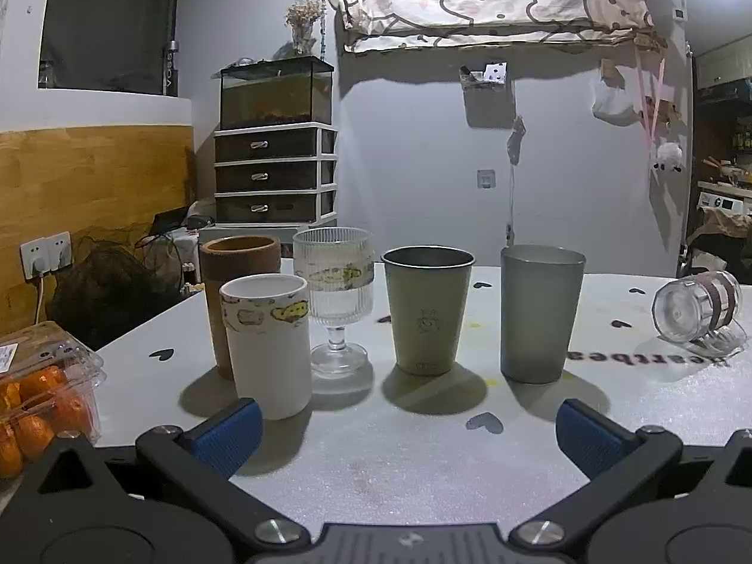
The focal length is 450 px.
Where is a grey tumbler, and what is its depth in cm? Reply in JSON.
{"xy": [541, 276], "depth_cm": 34.8}
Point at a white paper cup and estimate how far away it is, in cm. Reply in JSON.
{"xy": [262, 309], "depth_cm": 28.2}
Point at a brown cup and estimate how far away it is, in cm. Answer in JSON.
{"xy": [246, 254], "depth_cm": 34.4}
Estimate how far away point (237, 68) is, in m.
1.120
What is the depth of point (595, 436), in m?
0.114
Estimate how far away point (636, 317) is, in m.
0.536
